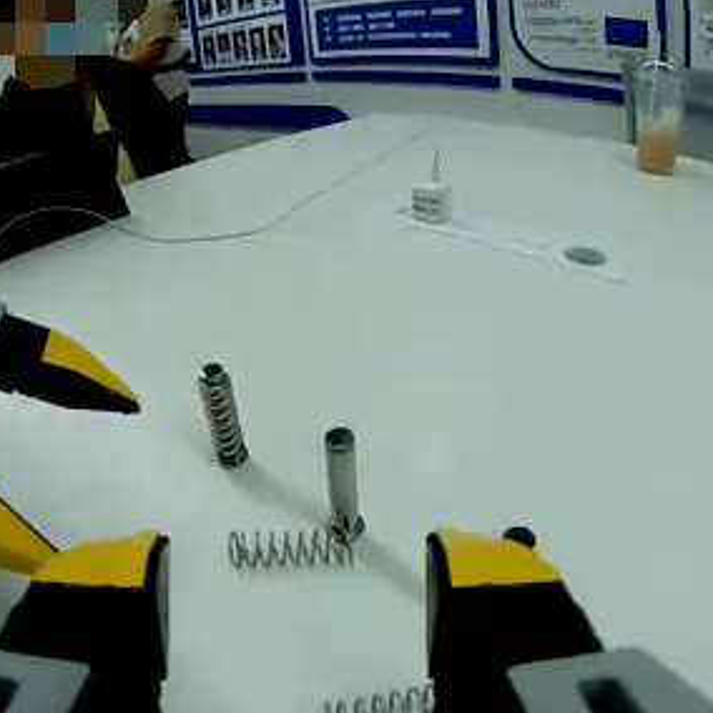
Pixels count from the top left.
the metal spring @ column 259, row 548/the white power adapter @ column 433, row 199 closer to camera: metal spring
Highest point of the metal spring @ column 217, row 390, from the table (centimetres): 5.6
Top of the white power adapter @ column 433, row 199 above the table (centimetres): 3.6
